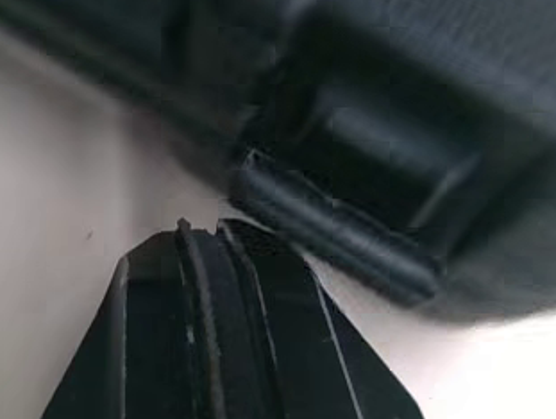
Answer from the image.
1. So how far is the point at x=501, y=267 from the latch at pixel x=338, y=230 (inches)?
0.7 inches
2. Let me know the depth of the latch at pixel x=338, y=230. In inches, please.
3.4 inches
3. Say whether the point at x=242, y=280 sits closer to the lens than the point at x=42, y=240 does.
yes
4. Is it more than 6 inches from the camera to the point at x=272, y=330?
no
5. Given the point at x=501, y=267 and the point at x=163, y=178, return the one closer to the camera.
the point at x=501, y=267
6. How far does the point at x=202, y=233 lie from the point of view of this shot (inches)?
3.1 inches
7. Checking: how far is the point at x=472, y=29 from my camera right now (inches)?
2.8 inches
